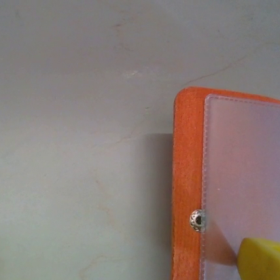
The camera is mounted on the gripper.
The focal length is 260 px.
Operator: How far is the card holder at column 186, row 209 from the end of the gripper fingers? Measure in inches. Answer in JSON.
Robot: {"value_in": 1.3}
